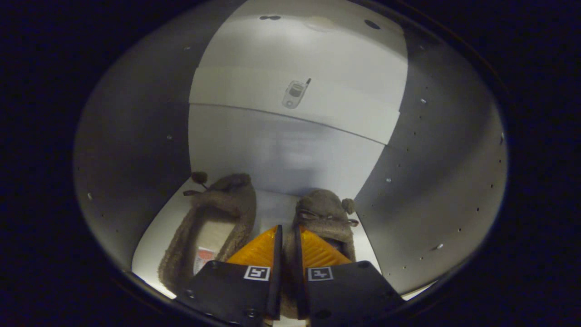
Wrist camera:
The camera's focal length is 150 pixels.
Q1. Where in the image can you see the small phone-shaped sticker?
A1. <295, 93>

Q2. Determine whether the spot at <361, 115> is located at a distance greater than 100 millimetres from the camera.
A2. yes

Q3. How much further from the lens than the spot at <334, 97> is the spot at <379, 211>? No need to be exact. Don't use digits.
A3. twenty-eight millimetres

